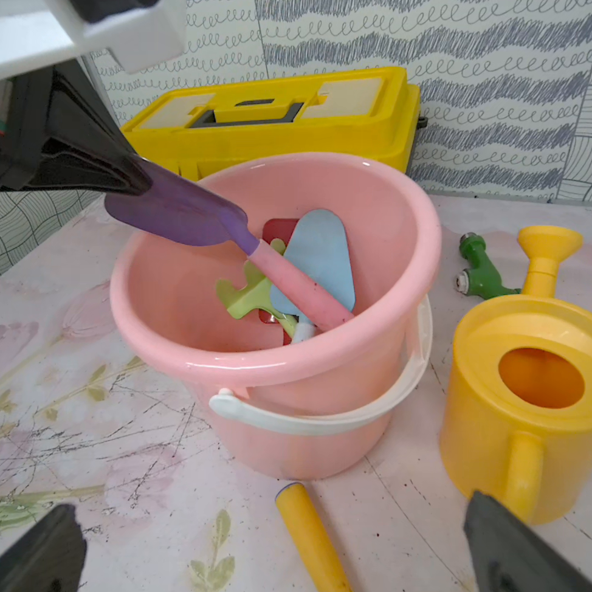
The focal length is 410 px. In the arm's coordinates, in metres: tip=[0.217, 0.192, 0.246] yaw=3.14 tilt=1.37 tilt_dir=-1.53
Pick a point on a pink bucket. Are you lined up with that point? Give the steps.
Pink bucket: at (297, 454)
Where the gripper would land if it went straight down: below the image
Error right in the image ≈ -0.014 m
Error up in the image ≈ 0.120 m
Image right, in the arm's axes = (cos(yaw), sin(yaw)) = (cos(3.14), sin(3.14)) = (-1.000, 0.002)
Image up, in the arm's axes = (-sin(yaw), cos(yaw)) = (-0.002, -1.000)
Move = error right × image right + error up × image up = -0.014 × (-1.000, 0.002) + 0.120 × (-0.002, -1.000) = (0.014, -0.120) m
New position = tip + move = (0.217, 0.192) + (0.014, -0.120) = (0.231, 0.072) m
Distance to move = √(0.014² + (-0.120)²) = 0.121 m
Lined up (within 0.02 m)? 0.121 ≥ 0.02, so no
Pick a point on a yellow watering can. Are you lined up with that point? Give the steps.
Yellow watering can: at (487, 433)
Where the gripper would land if it went straight down: below the image
Error right in the image ≈ 0.105 m
Error up in the image ≈ 0.099 m
Image right, in the arm's axes = (cos(yaw), sin(yaw)) = (cos(3.14), sin(3.14)) = (-1.000, 0.002)
Image up, in the arm's axes = (-sin(yaw), cos(yaw)) = (-0.002, -1.000)
Move = error right × image right + error up × image up = 0.105 × (-1.000, 0.002) + 0.099 × (-0.002, -1.000) = (-0.105, -0.099) m
New position = tip + move = (0.217, 0.192) + (-0.105, -0.099) = (0.112, 0.093) m
Distance to move = √((-0.105)² + (-0.099)²) = 0.144 m
Lined up (within 0.02 m)? 0.144 ≥ 0.02, so no
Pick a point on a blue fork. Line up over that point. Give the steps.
Blue fork: at (323, 566)
Where the gripper would land if it went straight down: below the image
Error right in the image ≈ -0.004 m
Error up in the image ≈ 0.065 m
Image right, in the arm's axes = (cos(yaw), sin(yaw)) = (cos(3.14), sin(3.14)) = (-1.000, 0.002)
Image up, in the arm's axes = (-sin(yaw), cos(yaw)) = (-0.002, -1.000)
Move = error right × image right + error up × image up = -0.004 × (-1.000, 0.002) + 0.065 × (-0.002, -1.000) = (0.004, -0.065) m
New position = tip + move = (0.217, 0.192) + (0.004, -0.065) = (0.221, 0.127) m
Distance to move = √(0.004² + (-0.065)²) = 0.065 m
Already lined up (within 0.02 m)? 0.065 ≥ 0.02, so no
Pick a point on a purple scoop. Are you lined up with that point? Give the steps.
Purple scoop: at (177, 214)
Where the gripper would land if it went straight down: below the image
Error right in the image ≈ -0.067 m
Error up in the image ≈ 0.198 m
Image right, in the arm's axes = (cos(yaw), sin(yaw)) = (cos(3.14), sin(3.14)) = (-1.000, 0.002)
Image up, in the arm's axes = (-sin(yaw), cos(yaw)) = (-0.002, -1.000)
Move = error right × image right + error up × image up = -0.067 × (-1.000, 0.002) + 0.198 × (-0.002, -1.000) = (0.067, -0.198) m
New position = tip + move = (0.217, 0.192) + (0.067, -0.198) = (0.284, -0.006) m
Distance to move = √(0.067² + (-0.198)²) = 0.209 m
Lined up (within 0.02 m)? 0.209 ≥ 0.02, so no
